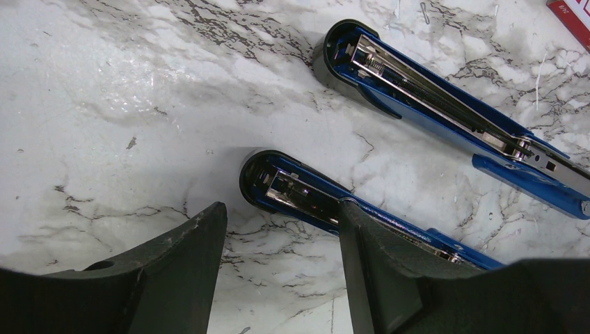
(1) What is the range offset of pixel x=550, y=64 behind pixel x=458, y=38 (cm)?
Solution: 3.0 cm
(2) Work out how much farther pixel x=368, y=89 lies from the camera than pixel x=434, y=261 does. In cm, please.
Solution: 6.5 cm
(3) Pixel x=295, y=38 — depth (cm)?
Solution: 15.2 cm
(4) Does pixel x=136, y=160 sit beyond the 7 cm mark from the camera? (Y/N)
Solution: Y
(5) Tell me the distance from the camera to pixel x=514, y=227. In cm, please.
Solution: 23.6 cm
